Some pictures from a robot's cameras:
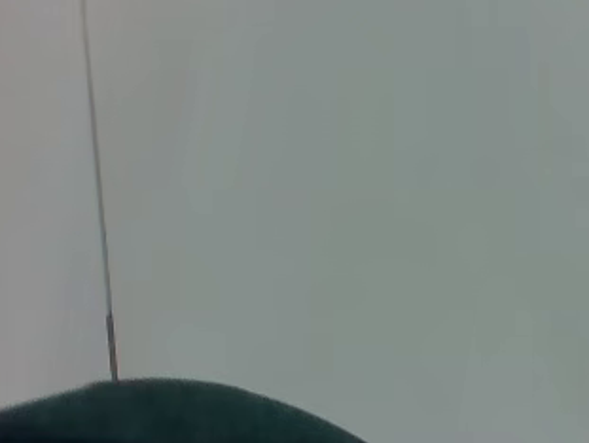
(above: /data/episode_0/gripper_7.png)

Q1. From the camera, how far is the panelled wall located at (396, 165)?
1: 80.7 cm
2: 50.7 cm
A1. 2

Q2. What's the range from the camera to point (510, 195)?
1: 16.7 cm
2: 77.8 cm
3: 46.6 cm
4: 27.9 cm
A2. 3

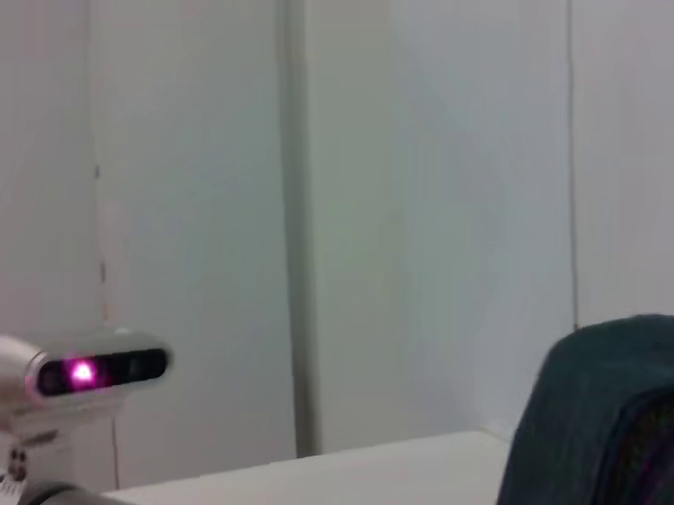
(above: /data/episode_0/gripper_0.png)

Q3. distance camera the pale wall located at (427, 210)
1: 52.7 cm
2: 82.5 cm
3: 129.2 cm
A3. 2

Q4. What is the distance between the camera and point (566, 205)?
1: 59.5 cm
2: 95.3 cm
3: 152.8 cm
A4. 1

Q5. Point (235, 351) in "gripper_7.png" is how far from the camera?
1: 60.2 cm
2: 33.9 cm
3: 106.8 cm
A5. 1

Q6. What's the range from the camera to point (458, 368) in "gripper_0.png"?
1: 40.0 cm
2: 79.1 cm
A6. 2

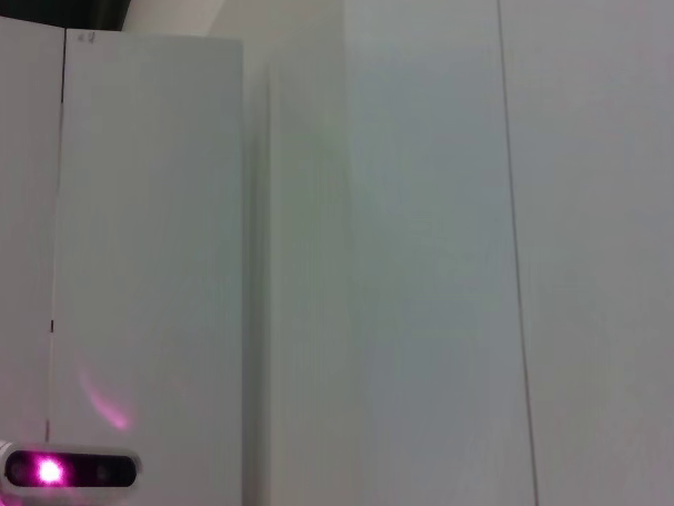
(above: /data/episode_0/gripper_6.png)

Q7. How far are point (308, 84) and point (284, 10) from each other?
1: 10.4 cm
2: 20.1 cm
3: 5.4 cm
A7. 2

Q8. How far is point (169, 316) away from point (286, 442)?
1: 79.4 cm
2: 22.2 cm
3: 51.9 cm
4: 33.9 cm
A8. 4

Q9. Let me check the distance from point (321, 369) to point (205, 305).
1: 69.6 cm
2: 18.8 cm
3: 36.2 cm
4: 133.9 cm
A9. 3

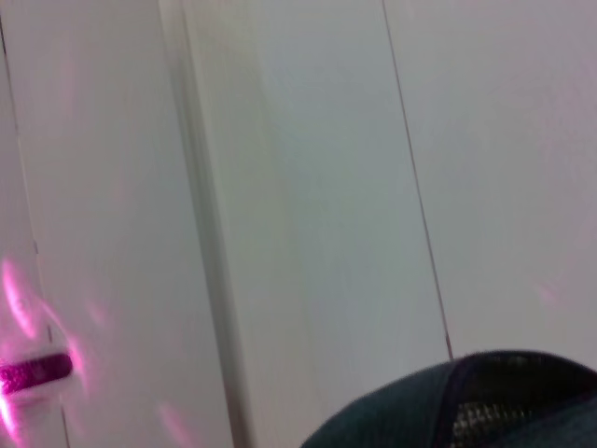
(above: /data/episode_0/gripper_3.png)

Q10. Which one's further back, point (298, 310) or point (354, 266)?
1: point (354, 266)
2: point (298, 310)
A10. 2

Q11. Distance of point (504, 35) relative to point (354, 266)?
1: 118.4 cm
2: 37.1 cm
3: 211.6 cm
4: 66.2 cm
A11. 2

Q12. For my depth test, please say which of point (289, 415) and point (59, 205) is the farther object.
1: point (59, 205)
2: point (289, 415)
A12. 1

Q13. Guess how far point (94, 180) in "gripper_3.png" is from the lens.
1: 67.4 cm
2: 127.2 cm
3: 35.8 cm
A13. 2

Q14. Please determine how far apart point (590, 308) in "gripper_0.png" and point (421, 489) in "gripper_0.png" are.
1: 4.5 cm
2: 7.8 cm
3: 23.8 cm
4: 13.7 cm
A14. 3

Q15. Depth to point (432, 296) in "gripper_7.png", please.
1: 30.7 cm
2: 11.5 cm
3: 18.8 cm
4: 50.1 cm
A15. 4

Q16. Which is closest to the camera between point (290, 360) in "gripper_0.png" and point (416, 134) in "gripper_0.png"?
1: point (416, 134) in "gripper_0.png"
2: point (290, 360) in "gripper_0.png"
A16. 1

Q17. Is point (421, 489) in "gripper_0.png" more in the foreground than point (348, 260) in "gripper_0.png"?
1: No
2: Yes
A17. 2

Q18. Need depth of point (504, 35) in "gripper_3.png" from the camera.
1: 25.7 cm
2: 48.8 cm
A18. 2

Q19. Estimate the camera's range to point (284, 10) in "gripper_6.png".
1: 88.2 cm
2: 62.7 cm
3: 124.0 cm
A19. 3

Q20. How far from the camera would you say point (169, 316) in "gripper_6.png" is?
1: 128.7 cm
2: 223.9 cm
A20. 1

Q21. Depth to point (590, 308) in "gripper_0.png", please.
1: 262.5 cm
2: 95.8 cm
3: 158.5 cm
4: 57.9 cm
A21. 4

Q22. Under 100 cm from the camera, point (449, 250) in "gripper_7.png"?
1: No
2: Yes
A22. 2

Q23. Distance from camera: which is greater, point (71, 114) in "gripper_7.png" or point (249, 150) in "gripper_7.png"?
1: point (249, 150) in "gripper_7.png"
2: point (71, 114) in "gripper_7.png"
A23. 2

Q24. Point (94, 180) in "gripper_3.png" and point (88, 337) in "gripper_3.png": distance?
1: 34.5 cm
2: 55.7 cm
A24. 1

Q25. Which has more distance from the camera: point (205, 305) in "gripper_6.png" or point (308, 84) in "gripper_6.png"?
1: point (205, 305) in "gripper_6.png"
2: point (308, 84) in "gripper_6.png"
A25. 1

